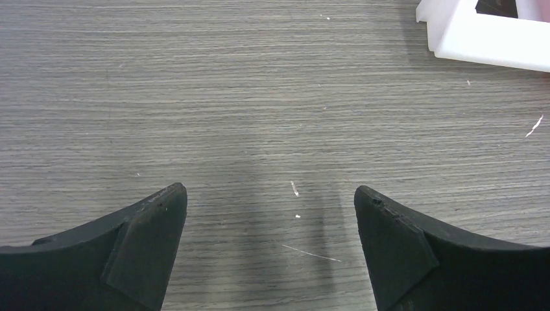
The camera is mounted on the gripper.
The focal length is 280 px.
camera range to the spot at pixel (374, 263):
12 cm
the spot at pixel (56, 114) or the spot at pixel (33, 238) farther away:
The spot at pixel (56, 114)
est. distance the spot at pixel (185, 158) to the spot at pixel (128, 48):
10 cm
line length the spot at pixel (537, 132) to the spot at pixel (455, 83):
7 cm
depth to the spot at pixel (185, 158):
18 cm
